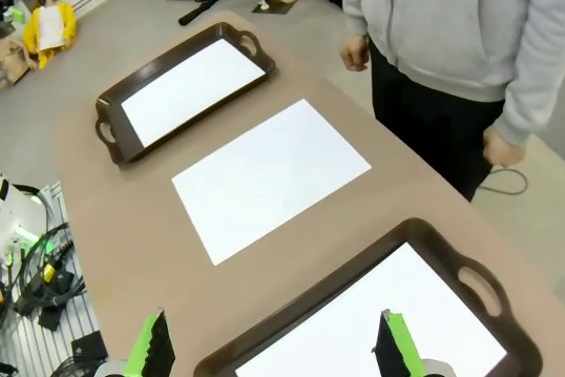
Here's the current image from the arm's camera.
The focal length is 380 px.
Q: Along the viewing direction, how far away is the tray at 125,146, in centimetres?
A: 77.0
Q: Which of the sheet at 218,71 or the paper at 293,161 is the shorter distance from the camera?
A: paper
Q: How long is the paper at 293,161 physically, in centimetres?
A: 29.5
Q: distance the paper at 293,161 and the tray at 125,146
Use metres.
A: 0.379
